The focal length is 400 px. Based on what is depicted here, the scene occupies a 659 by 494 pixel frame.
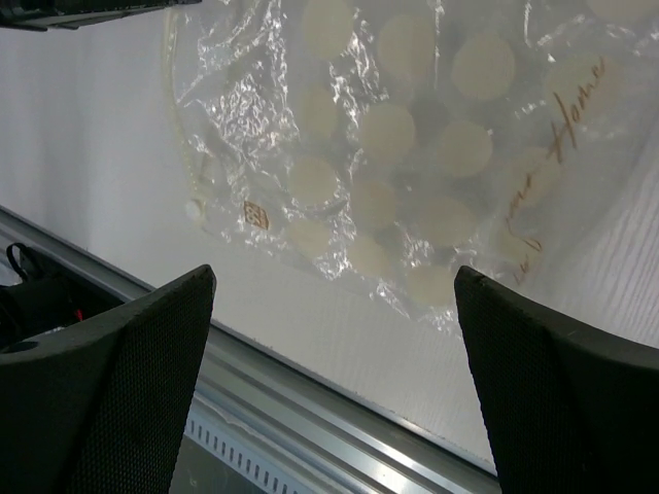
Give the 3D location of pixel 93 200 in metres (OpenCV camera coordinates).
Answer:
(-0.260, -0.031, 0.436)

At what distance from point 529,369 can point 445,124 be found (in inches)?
7.29

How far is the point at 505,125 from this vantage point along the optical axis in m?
0.23

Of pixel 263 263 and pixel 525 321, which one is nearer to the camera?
pixel 525 321

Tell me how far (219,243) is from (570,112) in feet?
0.91

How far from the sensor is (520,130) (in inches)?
8.92

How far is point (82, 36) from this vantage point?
0.39 meters

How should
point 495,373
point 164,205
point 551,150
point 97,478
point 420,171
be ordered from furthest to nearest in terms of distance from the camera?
point 164,205 > point 420,171 > point 551,150 > point 495,373 > point 97,478

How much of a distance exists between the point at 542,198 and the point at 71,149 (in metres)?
0.46

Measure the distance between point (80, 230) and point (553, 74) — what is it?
483 millimetres

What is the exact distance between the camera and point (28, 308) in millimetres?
433

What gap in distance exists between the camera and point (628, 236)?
0.690 ft

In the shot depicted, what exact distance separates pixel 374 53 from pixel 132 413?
0.24m

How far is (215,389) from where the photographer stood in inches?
15.43

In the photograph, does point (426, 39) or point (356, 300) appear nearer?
point (426, 39)

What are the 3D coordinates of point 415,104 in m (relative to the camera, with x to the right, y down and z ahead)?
(0.053, -0.078, 0.252)

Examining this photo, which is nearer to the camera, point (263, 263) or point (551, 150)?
point (551, 150)

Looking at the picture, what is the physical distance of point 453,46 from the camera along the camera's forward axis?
235mm

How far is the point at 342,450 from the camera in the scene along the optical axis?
0.33 metres

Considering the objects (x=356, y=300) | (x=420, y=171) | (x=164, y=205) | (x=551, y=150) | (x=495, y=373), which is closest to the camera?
(x=495, y=373)

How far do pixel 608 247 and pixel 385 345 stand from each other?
15.5 centimetres

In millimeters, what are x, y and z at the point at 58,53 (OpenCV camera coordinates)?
(-283, -181, 418)

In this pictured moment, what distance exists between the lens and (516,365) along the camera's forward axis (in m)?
0.10
